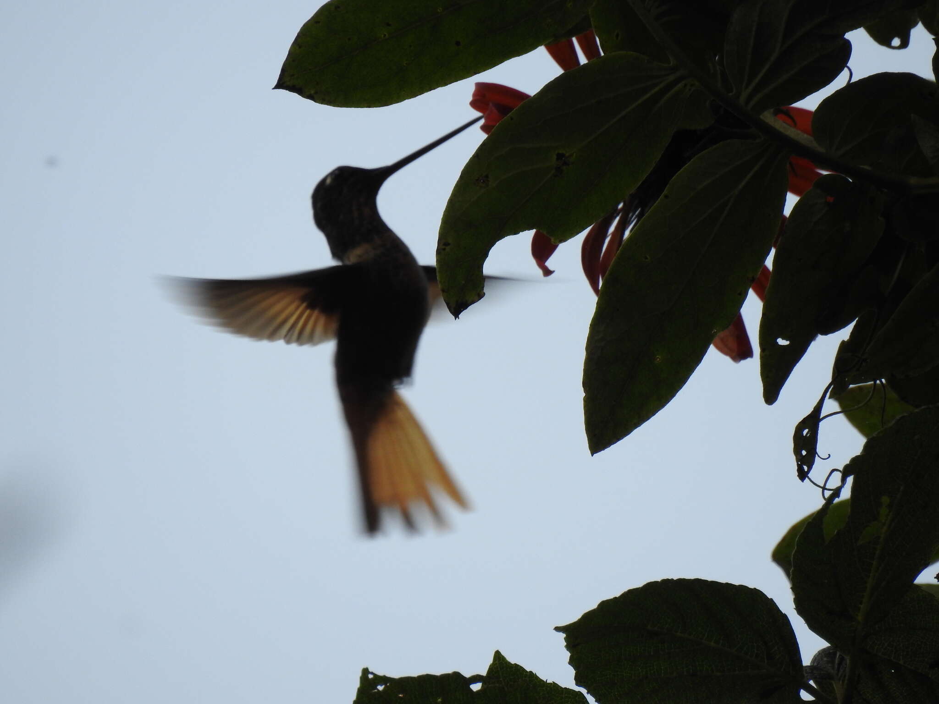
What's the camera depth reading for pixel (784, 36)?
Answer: Pixel (784, 36) sits about 202 millimeters away.
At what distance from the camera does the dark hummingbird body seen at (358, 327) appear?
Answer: The camera is 399 millimeters from the dark hummingbird body seen at (358, 327).
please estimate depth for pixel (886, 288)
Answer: Its depth is about 209 millimeters.
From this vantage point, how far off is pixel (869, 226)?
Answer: Roughly 207 millimeters from the viewpoint.
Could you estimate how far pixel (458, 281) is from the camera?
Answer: Roughly 212 millimeters from the viewpoint.
